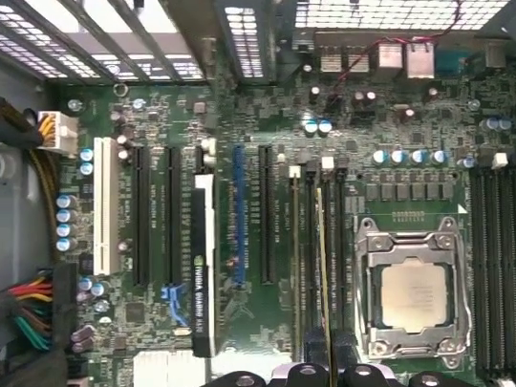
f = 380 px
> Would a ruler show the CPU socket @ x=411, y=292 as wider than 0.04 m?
Yep.
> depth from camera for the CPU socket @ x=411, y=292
248 mm.
